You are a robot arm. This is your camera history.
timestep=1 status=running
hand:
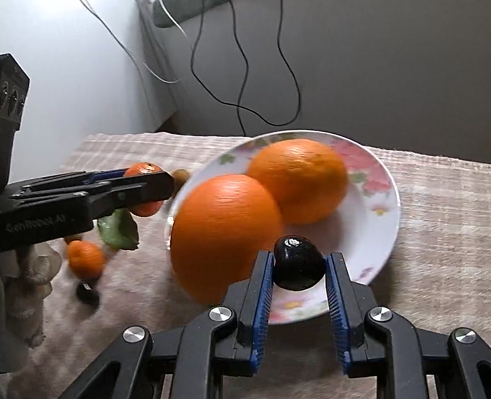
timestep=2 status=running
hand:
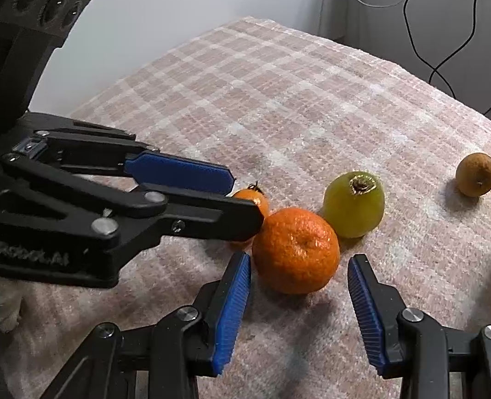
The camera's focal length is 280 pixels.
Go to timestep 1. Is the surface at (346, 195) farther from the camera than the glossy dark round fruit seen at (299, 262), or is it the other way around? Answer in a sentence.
It would be the surface at (346, 195).
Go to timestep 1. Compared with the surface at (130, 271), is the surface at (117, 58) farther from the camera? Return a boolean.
True
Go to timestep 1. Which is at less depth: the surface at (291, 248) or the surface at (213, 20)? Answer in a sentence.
Pretty sure it's the surface at (291, 248).
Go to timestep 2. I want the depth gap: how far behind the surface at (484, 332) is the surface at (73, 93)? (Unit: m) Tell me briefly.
0.253 m, approximately.
